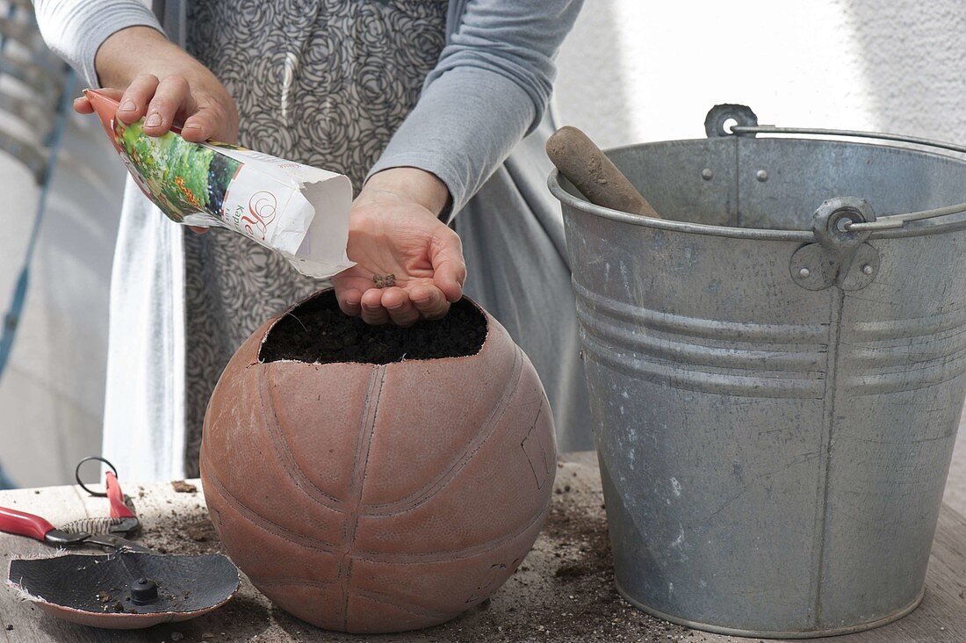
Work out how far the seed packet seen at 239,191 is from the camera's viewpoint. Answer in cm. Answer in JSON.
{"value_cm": 86.1}
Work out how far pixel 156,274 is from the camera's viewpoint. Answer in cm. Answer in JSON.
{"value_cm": 121.5}
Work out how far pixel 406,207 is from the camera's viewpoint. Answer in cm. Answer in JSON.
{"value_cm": 95.9}
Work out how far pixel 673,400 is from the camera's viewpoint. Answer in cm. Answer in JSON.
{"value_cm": 86.8}
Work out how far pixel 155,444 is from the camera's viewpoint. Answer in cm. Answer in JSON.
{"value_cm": 124.6}
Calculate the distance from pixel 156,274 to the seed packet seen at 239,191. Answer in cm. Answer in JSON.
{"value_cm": 37.7}
